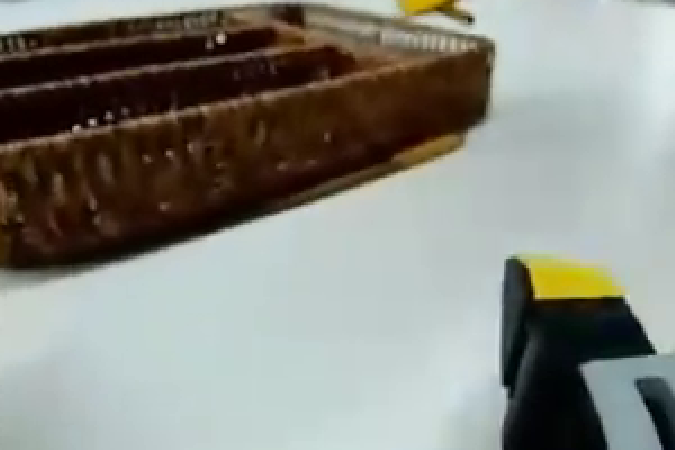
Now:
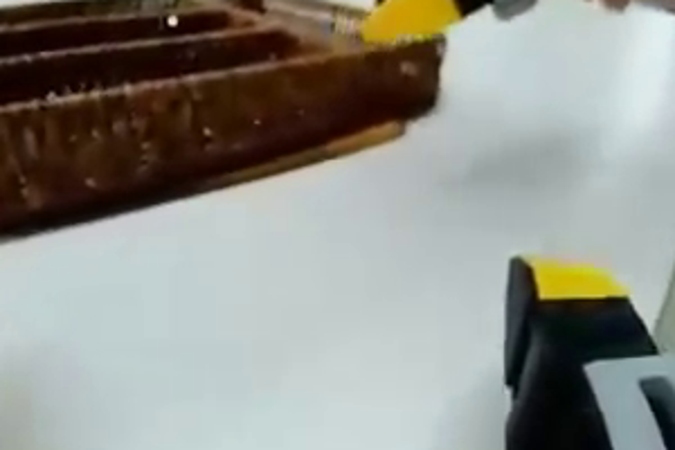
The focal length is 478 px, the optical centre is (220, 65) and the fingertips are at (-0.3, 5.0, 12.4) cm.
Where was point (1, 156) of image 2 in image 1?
[73, 183]
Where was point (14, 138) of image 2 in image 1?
[88, 164]
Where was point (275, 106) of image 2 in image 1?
[343, 122]
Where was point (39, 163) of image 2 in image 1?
[114, 189]
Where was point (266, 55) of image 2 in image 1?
[321, 71]
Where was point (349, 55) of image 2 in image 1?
[411, 67]
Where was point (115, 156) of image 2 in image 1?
[190, 179]
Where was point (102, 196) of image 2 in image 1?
[174, 222]
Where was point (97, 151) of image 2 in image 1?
[173, 175]
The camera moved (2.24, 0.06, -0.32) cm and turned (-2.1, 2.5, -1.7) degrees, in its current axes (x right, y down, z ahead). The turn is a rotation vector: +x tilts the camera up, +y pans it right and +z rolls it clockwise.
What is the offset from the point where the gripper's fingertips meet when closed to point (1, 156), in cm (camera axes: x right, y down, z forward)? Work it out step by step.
In image 1: (73, 183)
Lens distortion: too large to triangulate
Estimated depth ≈ 17.0 cm
Right of the camera ≈ -8.6 cm
Down from the camera ≈ 3.5 cm
From the fingertips = (right, down, depth) - fingertips = (-8.6, 3.5, 17.0) - (-0.3, 5.0, 12.4) = (-8.3, -1.5, 4.6) cm
Between the fingers? no
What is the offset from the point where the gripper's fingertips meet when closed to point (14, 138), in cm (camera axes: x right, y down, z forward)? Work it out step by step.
In image 1: (88, 164)
Lens distortion: too large to triangulate
Estimated depth ≈ 17.1 cm
Right of the camera ≈ -8.0 cm
Down from the camera ≈ 2.8 cm
From the fingertips = (right, down, depth) - fingertips = (-8.0, 2.8, 17.1) - (-0.3, 5.0, 12.4) = (-7.7, -2.2, 4.7) cm
Between the fingers? no
